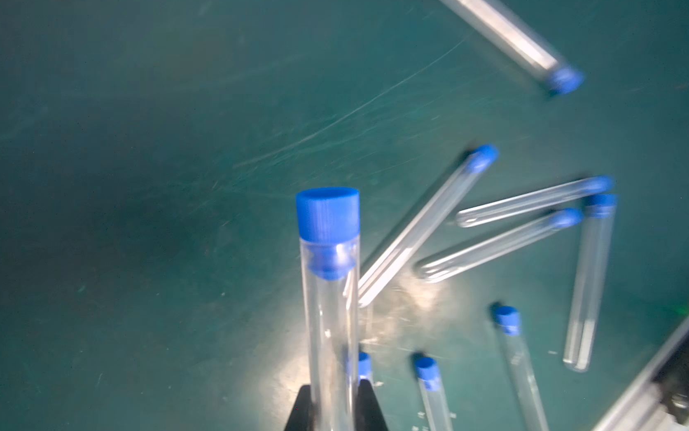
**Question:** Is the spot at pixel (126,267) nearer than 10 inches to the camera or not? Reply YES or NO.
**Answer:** YES

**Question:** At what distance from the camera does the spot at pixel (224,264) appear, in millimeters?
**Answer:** Roughly 176 millimeters.

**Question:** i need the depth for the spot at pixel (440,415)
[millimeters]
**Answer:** Approximately 231 millimeters.

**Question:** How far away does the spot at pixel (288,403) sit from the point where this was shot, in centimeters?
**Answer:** Roughly 19.1 centimeters.

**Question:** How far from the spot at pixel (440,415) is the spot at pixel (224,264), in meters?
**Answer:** It comes to 0.210 meters.

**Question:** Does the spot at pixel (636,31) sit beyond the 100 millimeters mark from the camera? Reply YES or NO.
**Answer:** YES

